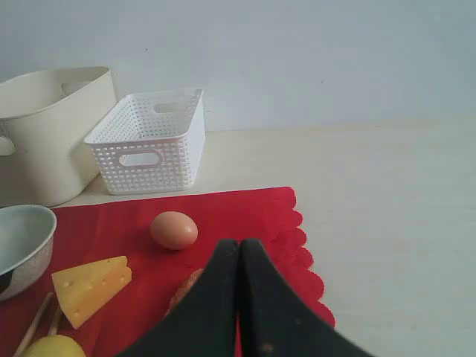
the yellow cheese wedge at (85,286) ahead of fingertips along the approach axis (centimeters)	18.1
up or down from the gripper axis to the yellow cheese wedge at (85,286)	down
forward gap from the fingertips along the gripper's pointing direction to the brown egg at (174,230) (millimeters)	248
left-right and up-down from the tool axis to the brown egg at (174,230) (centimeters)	left: 6.6, down: 13.3
